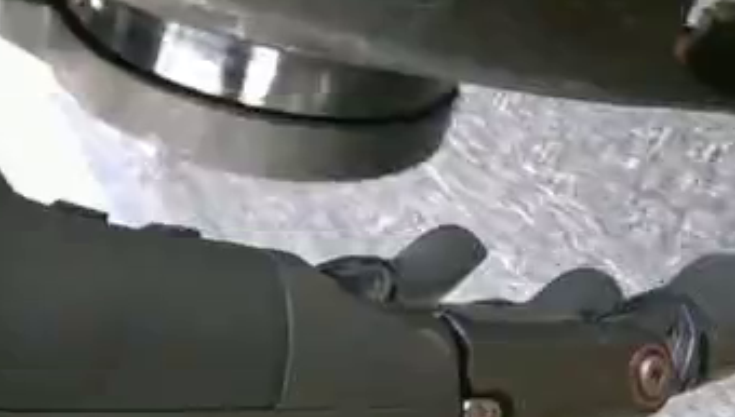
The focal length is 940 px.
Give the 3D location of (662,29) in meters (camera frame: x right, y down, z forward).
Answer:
(0.088, -0.054, 0.267)

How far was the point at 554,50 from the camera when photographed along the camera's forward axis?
0.862ft

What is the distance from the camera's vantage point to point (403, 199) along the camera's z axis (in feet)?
4.139

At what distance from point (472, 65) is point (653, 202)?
70.2cm

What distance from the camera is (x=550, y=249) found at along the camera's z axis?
3.441 ft

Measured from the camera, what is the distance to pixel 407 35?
0.252 metres

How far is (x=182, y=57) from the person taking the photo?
267 millimetres

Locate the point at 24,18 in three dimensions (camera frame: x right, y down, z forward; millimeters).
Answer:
(-98, -56, 298)

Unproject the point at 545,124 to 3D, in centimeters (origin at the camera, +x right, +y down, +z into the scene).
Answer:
(19.8, -9.3, 101.8)

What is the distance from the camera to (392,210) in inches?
50.76

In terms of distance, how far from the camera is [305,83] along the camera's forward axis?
26.7cm

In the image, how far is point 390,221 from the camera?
129.4cm

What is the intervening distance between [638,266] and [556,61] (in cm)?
72.3

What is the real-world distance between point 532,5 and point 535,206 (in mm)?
816

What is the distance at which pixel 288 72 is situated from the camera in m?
0.264
